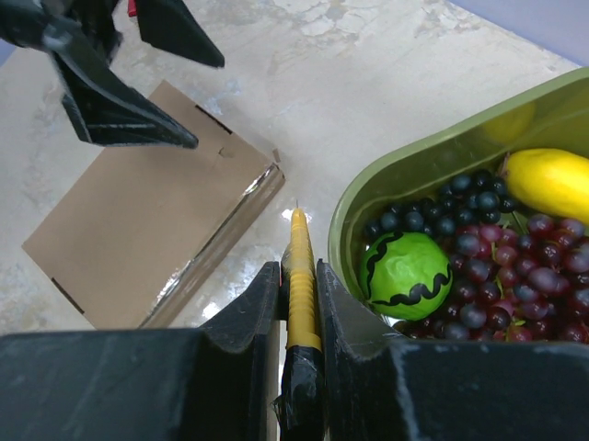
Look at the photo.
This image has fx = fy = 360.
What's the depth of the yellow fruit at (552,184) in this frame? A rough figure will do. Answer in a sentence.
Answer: The yellow fruit at (552,184) is at a depth of 31 centimetres.
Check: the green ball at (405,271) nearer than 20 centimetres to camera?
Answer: Nope.
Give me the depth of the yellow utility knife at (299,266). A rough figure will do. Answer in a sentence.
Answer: The yellow utility knife at (299,266) is at a depth of 13 centimetres.
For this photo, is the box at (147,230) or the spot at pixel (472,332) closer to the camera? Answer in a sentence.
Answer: The box at (147,230) and the spot at pixel (472,332) differ in depth, and the closer of them is the spot at pixel (472,332).
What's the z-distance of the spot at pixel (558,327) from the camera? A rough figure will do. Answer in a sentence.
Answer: The camera is separated from the spot at pixel (558,327) by 30 centimetres.
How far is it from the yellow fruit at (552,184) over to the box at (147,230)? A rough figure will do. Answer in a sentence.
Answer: The distance from the yellow fruit at (552,184) to the box at (147,230) is 40 centimetres.
